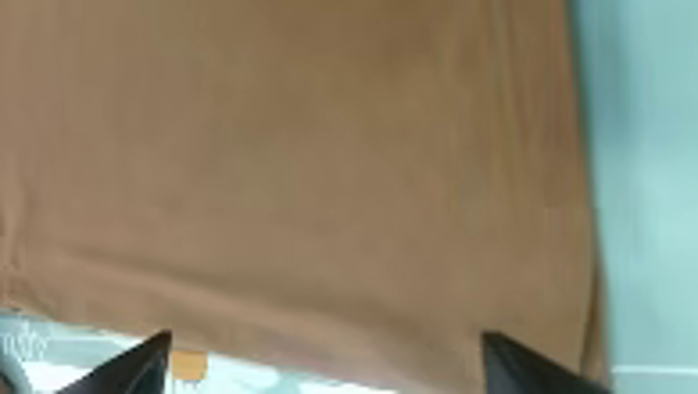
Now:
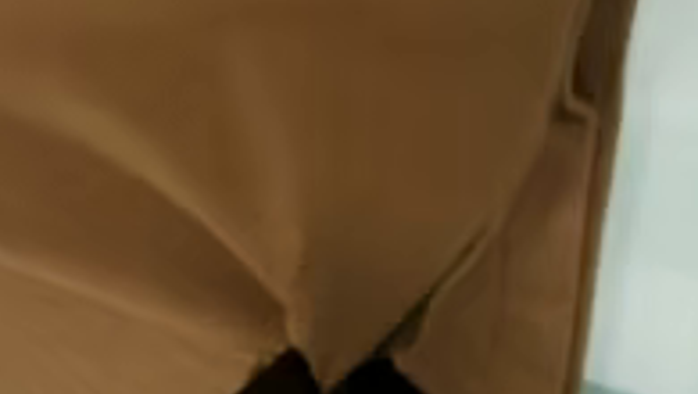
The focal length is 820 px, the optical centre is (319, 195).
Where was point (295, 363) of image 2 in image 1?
on the gripper
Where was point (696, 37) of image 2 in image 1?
out of view
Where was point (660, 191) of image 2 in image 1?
out of view
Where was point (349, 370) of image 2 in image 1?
on the gripper
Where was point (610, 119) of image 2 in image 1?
out of view
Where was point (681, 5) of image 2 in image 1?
out of view
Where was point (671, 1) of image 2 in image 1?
out of view
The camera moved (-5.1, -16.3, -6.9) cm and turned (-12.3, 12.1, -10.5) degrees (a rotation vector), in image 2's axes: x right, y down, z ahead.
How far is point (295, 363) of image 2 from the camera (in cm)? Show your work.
Same point in image 1: it moves with the camera, so can't triangulate
Depth by eye ≈ 17.2 cm
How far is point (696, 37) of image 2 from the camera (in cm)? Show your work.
Same point in image 1: out of view, so can't triangulate
Depth by eye ≈ 19.3 cm
